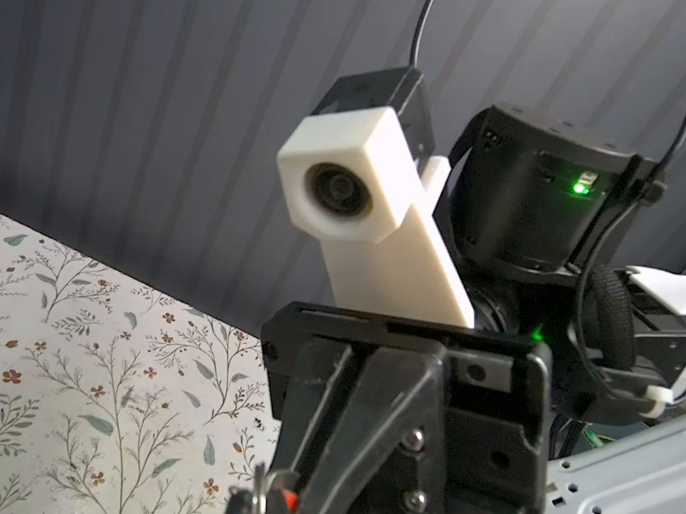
How far off is the spot at (113, 232) from whoever took this picture?
From the lens, the spot at (113, 232) is about 62.3 cm away.
Depth-wise, which is further back, the spot at (32, 96) or the spot at (573, 183)?
Of the spot at (32, 96) and the spot at (573, 183), the one farther from the camera is the spot at (32, 96).
More than 80 cm between the camera and the spot at (320, 50)?
No
Could you estimate how far the spot at (522, 434) is from the camera?
From the viewpoint of this photo, the spot at (522, 434) is 16.5 cm away.
I want to know how far the spot at (113, 232) is from the spot at (522, 434).
The vector from the spot at (113, 232) to the spot at (522, 434) has a length of 60.0 cm.
How long would a straight line from the spot at (67, 424) to the spot at (32, 96) be?
A string stretched from the spot at (67, 424) to the spot at (32, 96) would measure 39.3 cm.
